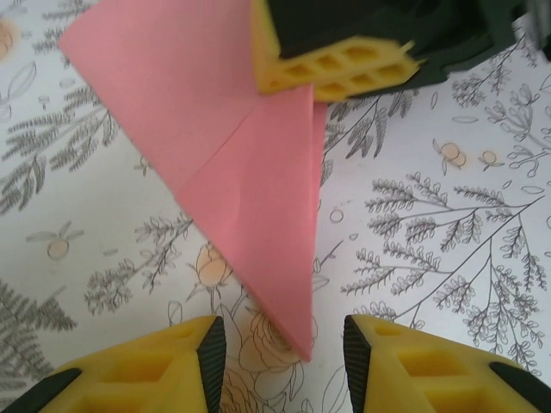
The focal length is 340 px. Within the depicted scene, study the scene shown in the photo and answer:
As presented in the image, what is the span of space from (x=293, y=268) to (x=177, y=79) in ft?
0.346

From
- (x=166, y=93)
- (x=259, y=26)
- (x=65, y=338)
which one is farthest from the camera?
(x=166, y=93)

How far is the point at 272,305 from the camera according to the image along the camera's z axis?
137 mm

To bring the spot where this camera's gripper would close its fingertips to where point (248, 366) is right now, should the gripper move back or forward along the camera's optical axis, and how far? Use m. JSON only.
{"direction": "forward", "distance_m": 0.037}

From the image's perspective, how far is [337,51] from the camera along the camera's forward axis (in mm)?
100

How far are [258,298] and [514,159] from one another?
0.145m

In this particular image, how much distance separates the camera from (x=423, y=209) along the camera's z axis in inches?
6.17

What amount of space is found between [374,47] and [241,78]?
75 mm

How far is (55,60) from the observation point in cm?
16.5

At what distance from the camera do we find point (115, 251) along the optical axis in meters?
0.140

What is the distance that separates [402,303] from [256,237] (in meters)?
0.069

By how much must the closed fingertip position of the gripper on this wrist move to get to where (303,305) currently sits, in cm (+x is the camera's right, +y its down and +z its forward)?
(0.8, 0.5, 4.1)

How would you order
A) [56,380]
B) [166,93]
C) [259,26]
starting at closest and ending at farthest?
[56,380] < [259,26] < [166,93]

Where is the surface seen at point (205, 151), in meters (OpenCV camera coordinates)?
(-0.033, -0.026, 0.153)

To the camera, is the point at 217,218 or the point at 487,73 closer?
the point at 217,218

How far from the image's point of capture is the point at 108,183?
14.9 centimetres

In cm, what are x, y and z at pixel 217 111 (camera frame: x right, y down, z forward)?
(-2.8, -4.5, 15.6)

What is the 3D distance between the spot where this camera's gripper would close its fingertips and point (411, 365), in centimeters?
3.5

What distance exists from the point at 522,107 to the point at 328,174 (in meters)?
0.116

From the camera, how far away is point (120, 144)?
155 millimetres

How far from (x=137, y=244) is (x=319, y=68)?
0.332 feet

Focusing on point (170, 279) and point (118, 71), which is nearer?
point (170, 279)

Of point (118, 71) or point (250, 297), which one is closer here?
point (250, 297)

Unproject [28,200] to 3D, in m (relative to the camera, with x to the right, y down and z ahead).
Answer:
(-0.108, -0.003, 0.144)

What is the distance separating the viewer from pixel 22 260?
0.136 m

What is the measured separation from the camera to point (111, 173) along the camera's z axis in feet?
0.493

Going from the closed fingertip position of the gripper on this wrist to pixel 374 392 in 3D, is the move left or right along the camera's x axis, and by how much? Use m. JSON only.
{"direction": "right", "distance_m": 0.018}
